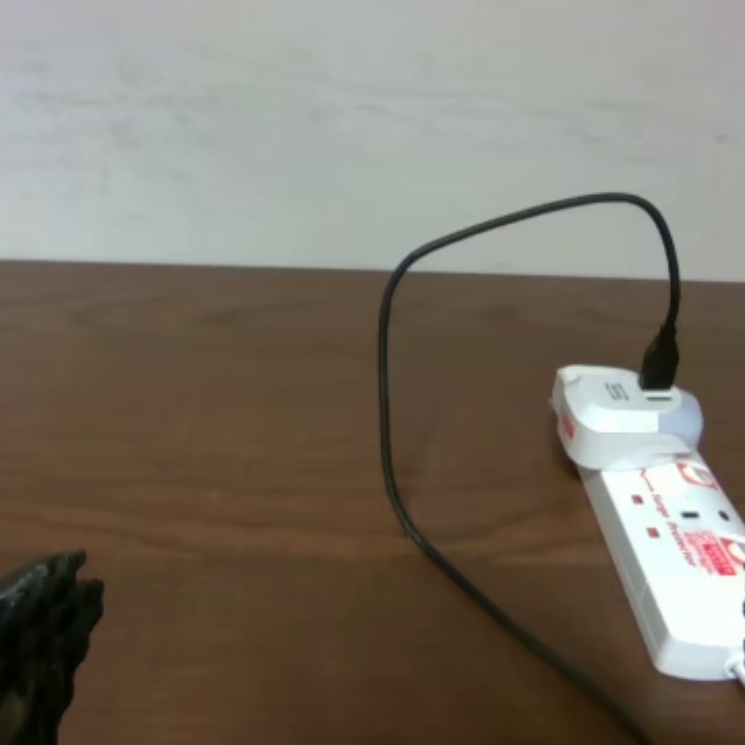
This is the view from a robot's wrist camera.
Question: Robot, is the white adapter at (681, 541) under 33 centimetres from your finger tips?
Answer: Yep.

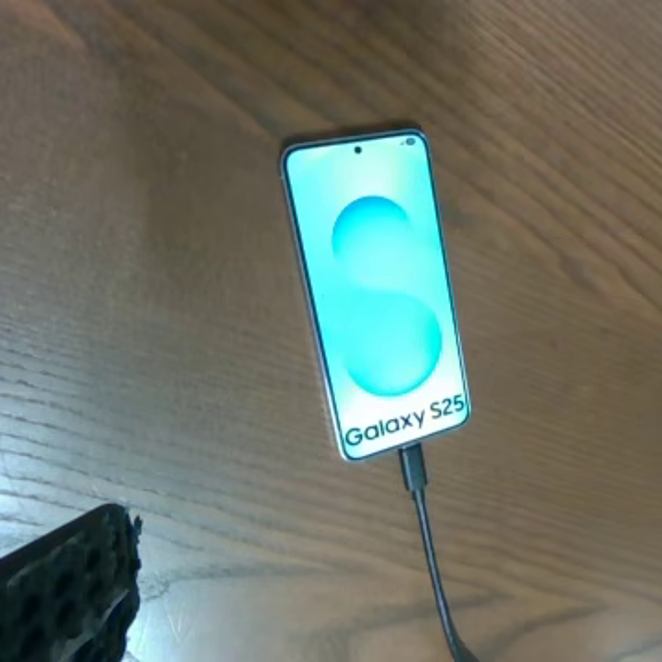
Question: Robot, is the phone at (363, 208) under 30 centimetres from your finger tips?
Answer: Yep.

